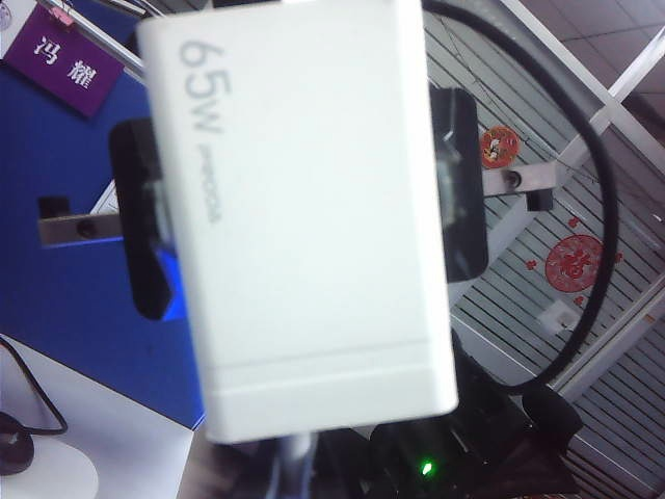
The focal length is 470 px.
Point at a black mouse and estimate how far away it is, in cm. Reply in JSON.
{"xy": [17, 447], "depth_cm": 49.7}
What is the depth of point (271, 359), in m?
0.077
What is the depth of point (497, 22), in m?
1.517
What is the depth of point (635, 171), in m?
1.770
